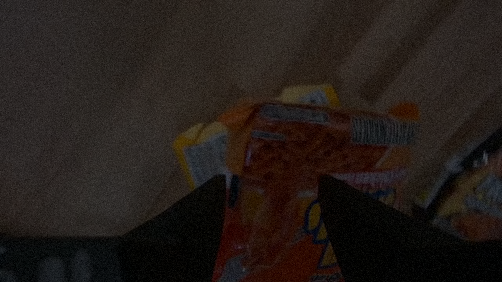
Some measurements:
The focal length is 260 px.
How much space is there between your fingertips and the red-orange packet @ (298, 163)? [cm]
1.5 cm
